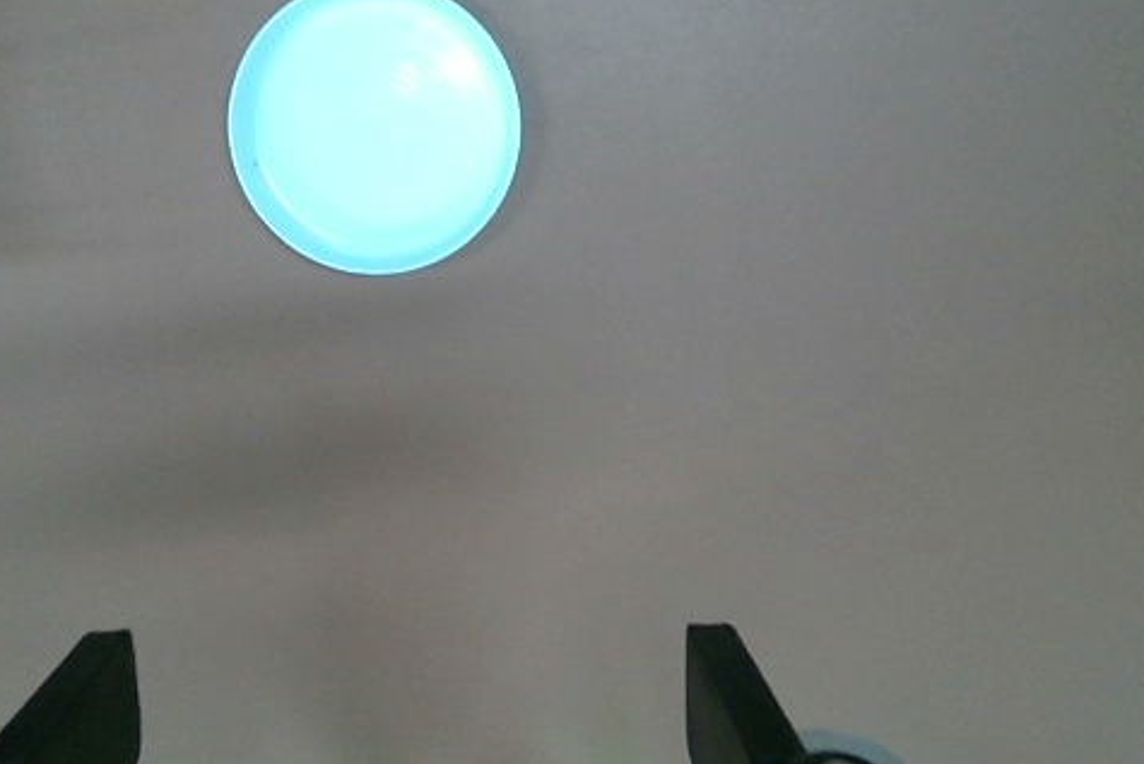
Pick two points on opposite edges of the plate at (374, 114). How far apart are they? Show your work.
Actual size ≈ 18.5 cm
Opposite edges: (230, 125), (519, 125)
Size in pixels = 519 - 230 = 289 px
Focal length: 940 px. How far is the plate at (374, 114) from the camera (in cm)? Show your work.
Depth = focal length · actual size / size in pixels = 940 · 18.5 / 289 = 60.2 cm
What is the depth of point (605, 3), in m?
0.59
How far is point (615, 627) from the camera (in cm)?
66.8
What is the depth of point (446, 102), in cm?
59.9
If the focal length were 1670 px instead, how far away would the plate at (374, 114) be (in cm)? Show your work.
Depth = focal length · actual size / size in pixels = 1670 · 18.5 / 289 = 106.9 cm
